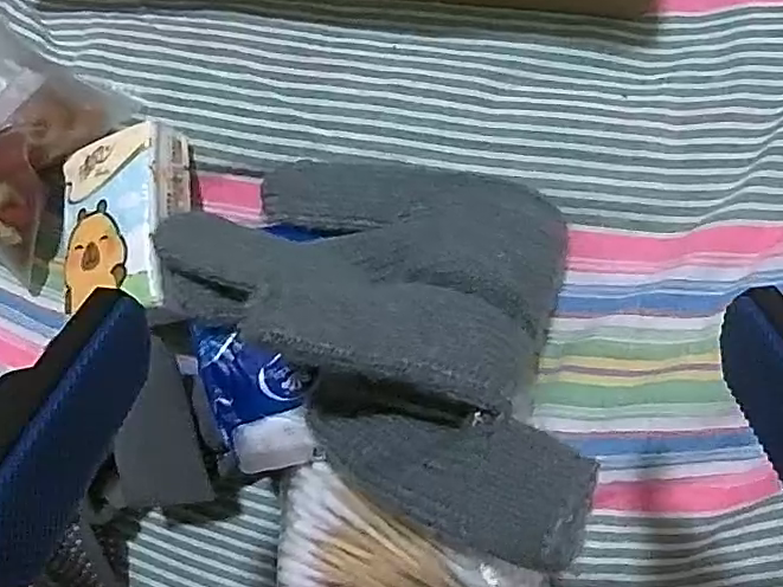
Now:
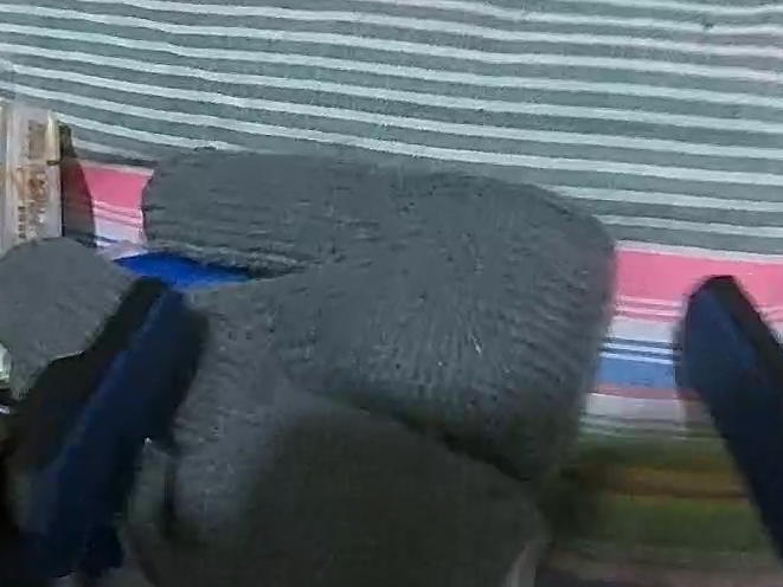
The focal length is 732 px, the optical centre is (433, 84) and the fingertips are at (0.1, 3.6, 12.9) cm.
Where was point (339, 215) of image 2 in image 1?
[403, 196]
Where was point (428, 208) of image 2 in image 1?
[458, 193]
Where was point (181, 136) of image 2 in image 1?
[284, 154]
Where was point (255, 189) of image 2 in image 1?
[344, 184]
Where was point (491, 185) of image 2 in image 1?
[495, 183]
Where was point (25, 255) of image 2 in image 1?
[181, 221]
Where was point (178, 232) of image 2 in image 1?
[290, 209]
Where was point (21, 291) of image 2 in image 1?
[189, 240]
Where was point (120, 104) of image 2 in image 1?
[237, 132]
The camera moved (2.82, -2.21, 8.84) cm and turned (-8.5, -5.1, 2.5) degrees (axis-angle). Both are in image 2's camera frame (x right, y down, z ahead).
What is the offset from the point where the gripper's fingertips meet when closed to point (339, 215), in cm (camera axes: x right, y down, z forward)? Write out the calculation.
In image 1: (403, 196)
Lens distortion: small
Without the rotation = (403, 196) rotated by (8.5, 5.1, -2.5) degrees = (471, 86)
Shift in x = 471 - 339 = 132 px
Pixels from centre = 471 - 433 = 38 px
Depth = (focal length · move right - pixels from centre · move ahead) / shift = (732 · 2.82 - 38 · 8.84) / 132 = (2064.24 - 335.92) / 132 = 1728.32 / 132 = 13.1 cm
Right of the camera = (x - centre x) · depth / focal length = (339 - 433) · 13.1 / 732 = -1.7 cm
Down from the camera = (y - centre y) · depth / focal length = (215 - 84) · 13.1 / 732 = 2.3 cm
Offset = (right, down, depth) - fingertips = (-1.7, 2.3, 13.1) - (0.1, 3.6, 12.9) = (-1.8, -1.3, 0.2) cm
Between the fingers? maybe
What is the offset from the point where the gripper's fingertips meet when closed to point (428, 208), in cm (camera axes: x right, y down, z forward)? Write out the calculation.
In image 1: (458, 193)
Lens distortion: small
Without the rotation = (458, 193) rotated by (8.5, 5.1, -2.5) degrees = (525, 81)
Shift in y = 81 - 208 = -127 px
Pixels from centre = 81 - 84 = -3 px
Depth = (focal length · move down - pixels from centre · move ahead) / shift = (732 · (-2.21) - (-3) · 8.84) / (-127) = (-1617.72 - (-26.52)) / (-127) = -1591.2 / (-127) = 12.5 cm
Right of the camera = (x - centre x) · depth / focal length = (428 - 433) · 12.5 / 732 = -0.1 cm
Down from the camera = (y - centre y) · depth / focal length = (208 - 84) · 12.5 / 732 = 2.1 cm
Offset = (right, down, depth) - fingertips = (-0.1, 2.1, 12.5) - (0.1, 3.6, 12.9) = (-0.2, -1.5, -0.4) cm
Between the fingers? maybe
